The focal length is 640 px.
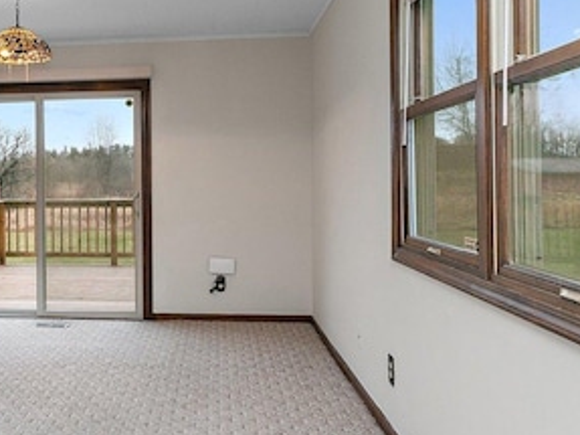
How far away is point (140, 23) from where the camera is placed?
15.9 ft

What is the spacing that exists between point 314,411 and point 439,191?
1.50 metres

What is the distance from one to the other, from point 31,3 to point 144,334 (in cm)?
267

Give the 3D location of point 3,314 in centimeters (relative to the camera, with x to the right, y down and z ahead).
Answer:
(-258, 89, 549)

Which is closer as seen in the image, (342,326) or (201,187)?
(342,326)

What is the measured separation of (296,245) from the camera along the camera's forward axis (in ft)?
18.6

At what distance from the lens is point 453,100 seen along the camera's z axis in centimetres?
242

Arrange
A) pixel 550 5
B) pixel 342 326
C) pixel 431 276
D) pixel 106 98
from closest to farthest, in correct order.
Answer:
pixel 550 5, pixel 431 276, pixel 342 326, pixel 106 98

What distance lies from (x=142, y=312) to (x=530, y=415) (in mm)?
4182

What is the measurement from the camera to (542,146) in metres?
1.91

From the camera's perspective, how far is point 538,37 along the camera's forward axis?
1.88 metres

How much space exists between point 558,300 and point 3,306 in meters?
5.09

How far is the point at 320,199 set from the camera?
17.2ft

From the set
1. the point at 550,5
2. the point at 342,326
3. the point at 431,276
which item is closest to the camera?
the point at 550,5

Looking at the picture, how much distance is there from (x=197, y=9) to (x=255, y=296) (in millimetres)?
2467

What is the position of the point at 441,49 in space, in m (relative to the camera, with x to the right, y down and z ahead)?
(0.56, -0.66, 2.64)

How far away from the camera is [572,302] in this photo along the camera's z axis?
167cm

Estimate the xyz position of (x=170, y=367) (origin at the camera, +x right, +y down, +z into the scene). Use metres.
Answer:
(-0.79, 0.98, 4.23)

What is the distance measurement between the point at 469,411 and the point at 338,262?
7.38 ft

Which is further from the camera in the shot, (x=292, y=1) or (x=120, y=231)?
(x=120, y=231)

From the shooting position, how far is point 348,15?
4027 mm

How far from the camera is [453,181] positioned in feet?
8.27

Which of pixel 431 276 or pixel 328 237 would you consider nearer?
pixel 431 276
